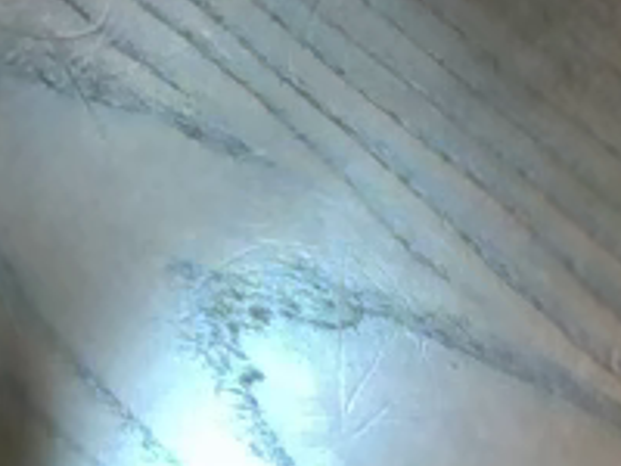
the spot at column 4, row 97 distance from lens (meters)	0.209
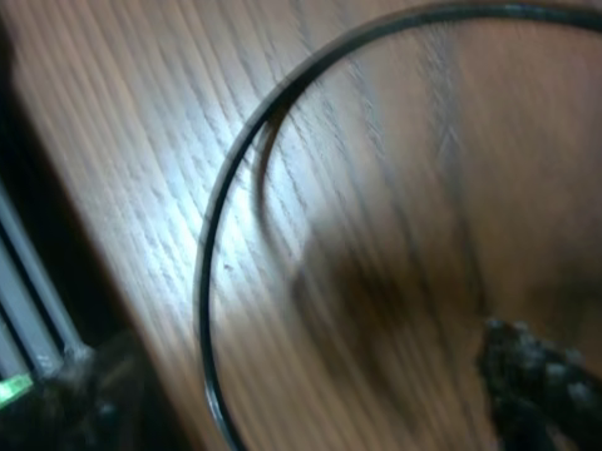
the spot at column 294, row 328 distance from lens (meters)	0.140
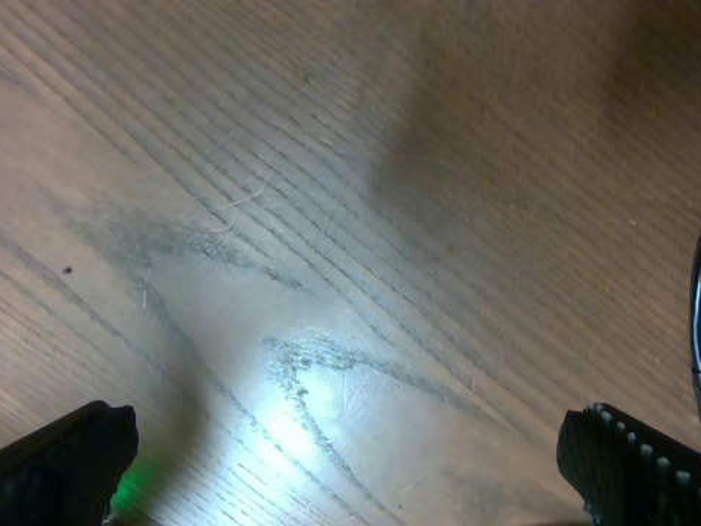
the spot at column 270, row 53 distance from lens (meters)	0.180
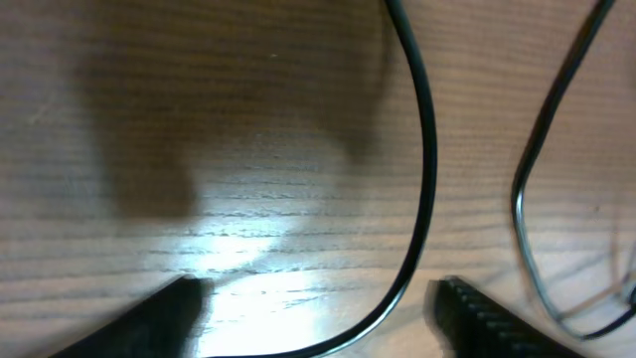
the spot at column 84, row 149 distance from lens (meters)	0.100
